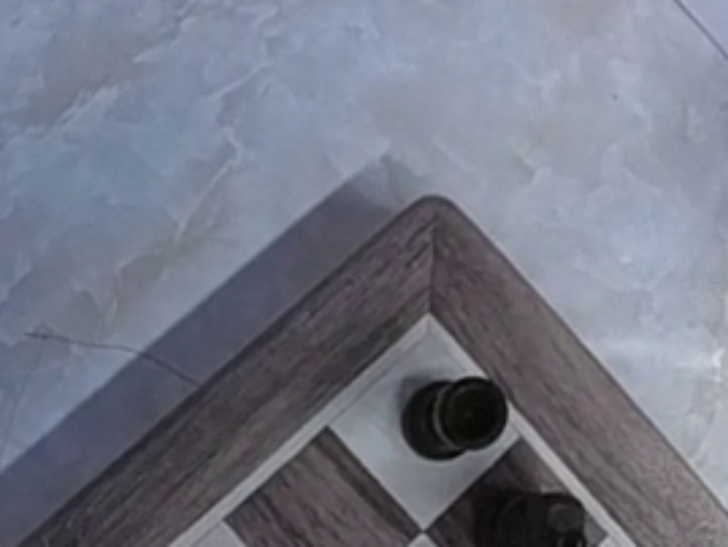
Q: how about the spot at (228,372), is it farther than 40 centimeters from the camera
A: Nope.
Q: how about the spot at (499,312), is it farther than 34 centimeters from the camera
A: Nope.
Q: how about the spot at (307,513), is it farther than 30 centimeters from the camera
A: Nope.
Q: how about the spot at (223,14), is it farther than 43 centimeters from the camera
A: Nope.
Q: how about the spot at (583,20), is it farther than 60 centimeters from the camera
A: Nope.
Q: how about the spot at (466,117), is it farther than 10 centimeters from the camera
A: Yep.
